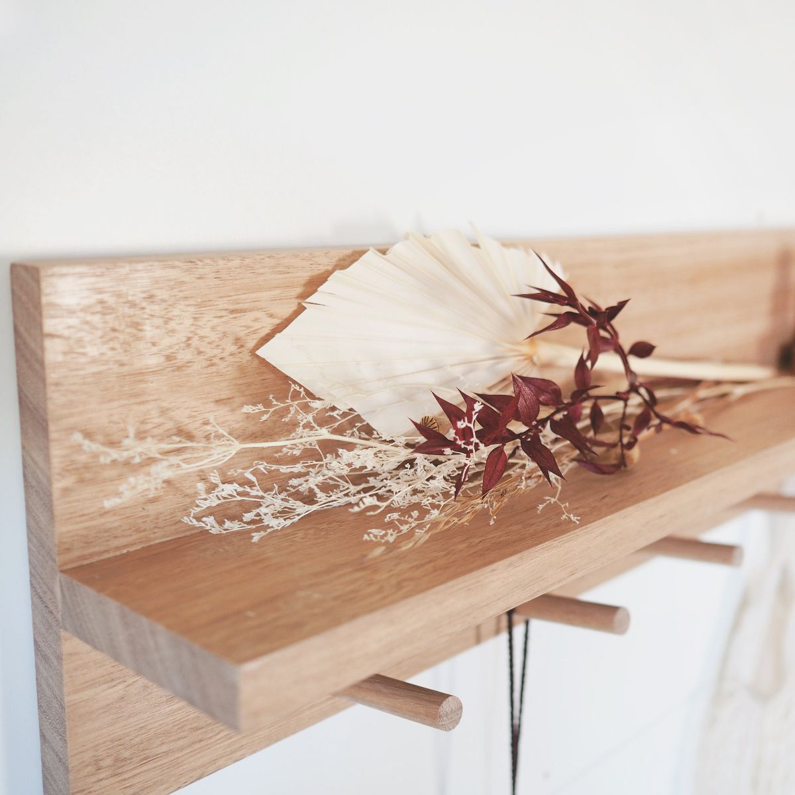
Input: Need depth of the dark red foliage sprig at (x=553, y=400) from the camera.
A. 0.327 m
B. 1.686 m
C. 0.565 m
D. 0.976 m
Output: C. 0.565 m
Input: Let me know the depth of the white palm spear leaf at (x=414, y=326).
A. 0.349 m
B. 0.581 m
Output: B. 0.581 m
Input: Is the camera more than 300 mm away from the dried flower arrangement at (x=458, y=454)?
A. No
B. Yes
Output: B. Yes
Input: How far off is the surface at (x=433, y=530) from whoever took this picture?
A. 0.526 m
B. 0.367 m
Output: A. 0.526 m
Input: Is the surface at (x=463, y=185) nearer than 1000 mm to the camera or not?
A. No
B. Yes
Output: B. Yes
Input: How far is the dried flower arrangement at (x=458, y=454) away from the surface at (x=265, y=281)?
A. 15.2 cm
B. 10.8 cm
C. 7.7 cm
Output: B. 10.8 cm
